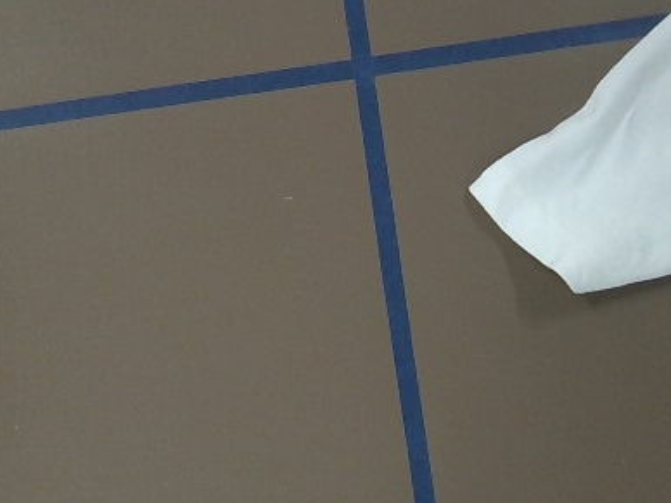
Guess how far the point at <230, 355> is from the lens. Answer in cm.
39.6 cm
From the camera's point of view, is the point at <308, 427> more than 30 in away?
No
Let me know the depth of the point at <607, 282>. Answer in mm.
376 mm
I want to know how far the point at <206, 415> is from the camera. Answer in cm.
39.5 cm
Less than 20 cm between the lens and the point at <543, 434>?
No
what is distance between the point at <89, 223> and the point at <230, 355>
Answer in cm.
9.6 cm
